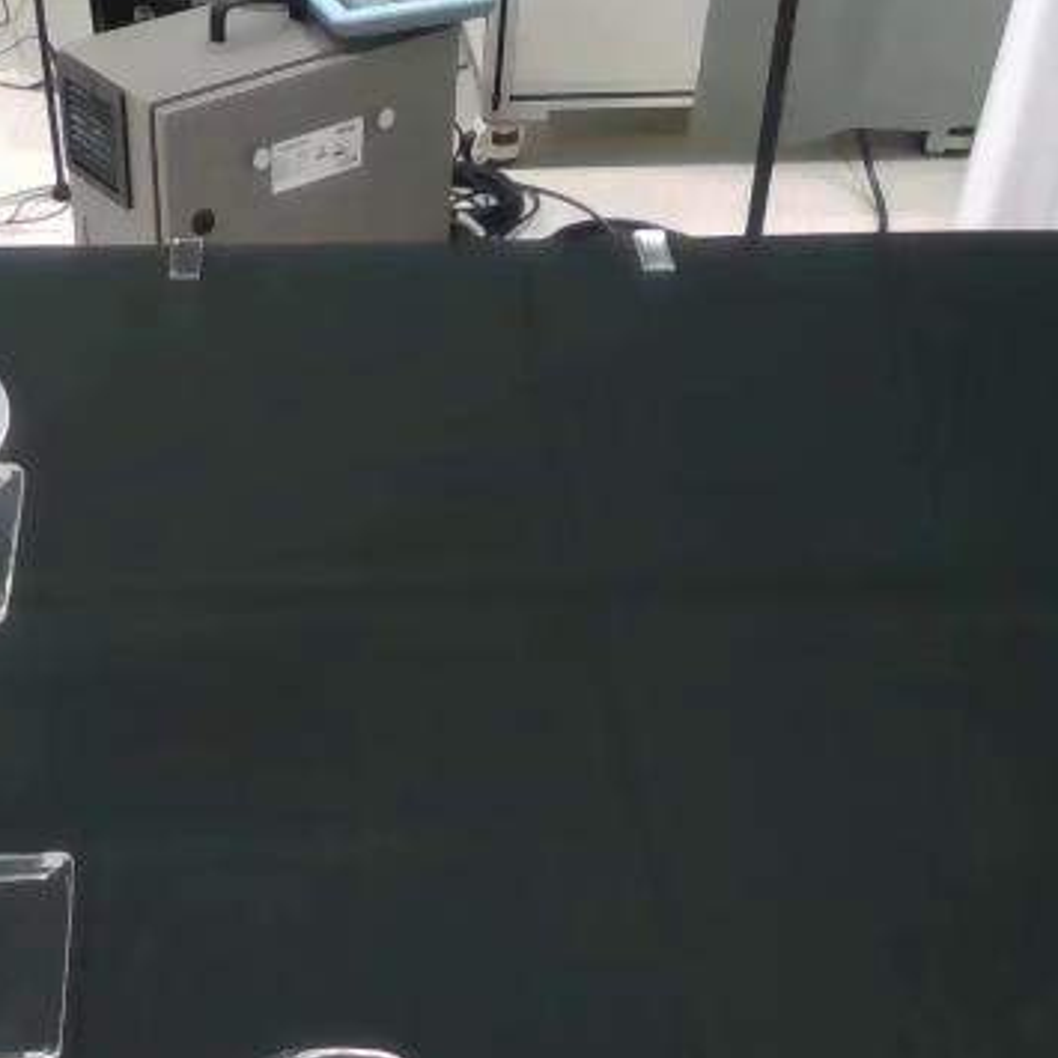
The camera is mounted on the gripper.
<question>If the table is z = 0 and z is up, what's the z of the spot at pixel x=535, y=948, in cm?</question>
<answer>0.0 centimeters</answer>
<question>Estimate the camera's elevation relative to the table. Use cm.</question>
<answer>49.7 centimeters</answer>
